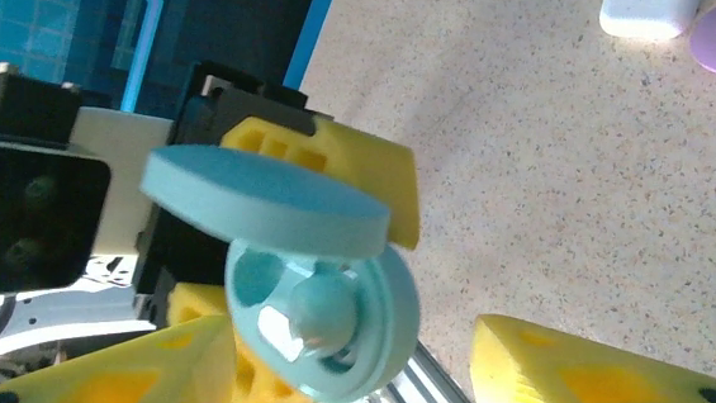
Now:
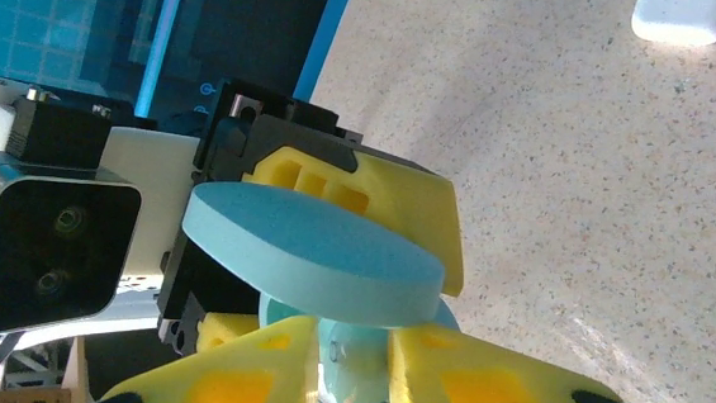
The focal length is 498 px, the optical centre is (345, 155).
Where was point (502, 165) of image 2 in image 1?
[480, 161]
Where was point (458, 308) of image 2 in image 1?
[439, 302]
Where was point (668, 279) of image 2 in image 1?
[639, 264]
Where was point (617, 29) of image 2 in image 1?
[587, 27]
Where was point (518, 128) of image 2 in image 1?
[495, 125]
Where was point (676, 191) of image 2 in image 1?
[645, 180]
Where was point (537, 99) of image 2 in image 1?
[513, 96]
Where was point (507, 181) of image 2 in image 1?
[485, 177]
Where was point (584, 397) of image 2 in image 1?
on the gripper
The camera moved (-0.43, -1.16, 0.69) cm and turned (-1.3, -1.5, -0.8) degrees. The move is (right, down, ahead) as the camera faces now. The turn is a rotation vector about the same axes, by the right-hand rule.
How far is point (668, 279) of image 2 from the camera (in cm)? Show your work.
Same point in image 1: (639, 264)
Lens distortion: small
Corrected for the turn = (639, 264) rotated by (1.3, 1.5, 0.8) degrees = (654, 258)
Parallax in y = 258 − 279 = -21 px
Pixels from centre = 258 − 155 = 103 px
Depth = (focal length × move down − pixels from centre × move ahead) / parallax = (498 × (-1.16) − 103 × 0.69) / (-21) = (-577.68 − 71.07) / (-21) = -648.75 / (-21) = 30.9 cm
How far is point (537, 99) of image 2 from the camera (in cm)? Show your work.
Same point in image 1: (513, 96)
Lens distortion: small
Corrected for the turn = (513, 96) rotated by (1.3, 1.5, 0.8) degrees = (529, 86)
Parallax in y = 86 − 99 = -13 px
Pixels from centre = 86 − 155 = -69 px
Depth = (focal length × move down − pixels from centre × move ahead) / parallax = (498 × (-1.16) − (-69) × 0.69) / (-13) = (-577.68 − (-47.61)) / (-13) = -530.07 / (-13) = 40.8 cm
